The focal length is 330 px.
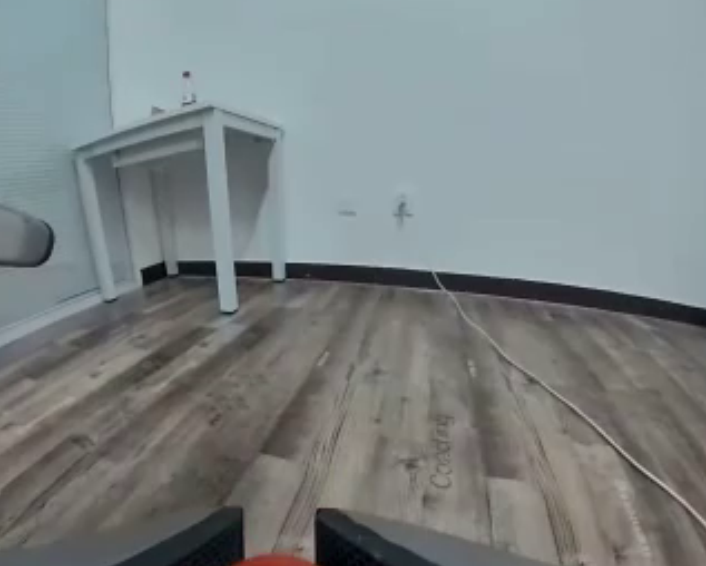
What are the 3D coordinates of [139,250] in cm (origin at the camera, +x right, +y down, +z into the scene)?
(-119.2, -22.1, 167.0)

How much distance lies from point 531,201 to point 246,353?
1.346 m

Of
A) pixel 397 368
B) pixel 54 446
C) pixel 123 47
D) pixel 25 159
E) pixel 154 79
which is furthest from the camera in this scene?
pixel 154 79

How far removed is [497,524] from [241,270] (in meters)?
1.696

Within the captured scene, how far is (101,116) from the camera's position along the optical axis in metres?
1.346

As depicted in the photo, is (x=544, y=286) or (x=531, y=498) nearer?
(x=531, y=498)

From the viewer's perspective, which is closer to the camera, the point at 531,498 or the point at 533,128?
the point at 531,498

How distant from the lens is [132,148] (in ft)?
3.872

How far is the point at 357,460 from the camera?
0.535 meters

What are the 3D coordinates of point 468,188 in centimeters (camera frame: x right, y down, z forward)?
(51.5, -42.1, 150.7)

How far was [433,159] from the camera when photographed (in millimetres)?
1507

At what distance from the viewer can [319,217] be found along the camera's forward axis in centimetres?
167.7

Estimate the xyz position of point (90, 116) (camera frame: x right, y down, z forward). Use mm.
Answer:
(-1219, -876, 1281)

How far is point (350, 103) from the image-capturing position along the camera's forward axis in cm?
150.3

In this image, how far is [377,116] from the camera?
149.8 centimetres

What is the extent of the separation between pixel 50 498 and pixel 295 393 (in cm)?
53.7

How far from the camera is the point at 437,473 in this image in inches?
20.31

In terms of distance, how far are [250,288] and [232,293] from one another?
1.162 ft

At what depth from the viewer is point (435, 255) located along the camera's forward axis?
5.302ft

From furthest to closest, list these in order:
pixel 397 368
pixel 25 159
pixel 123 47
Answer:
pixel 123 47, pixel 25 159, pixel 397 368

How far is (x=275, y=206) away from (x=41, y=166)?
1108 millimetres

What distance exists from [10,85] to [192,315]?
125.5cm
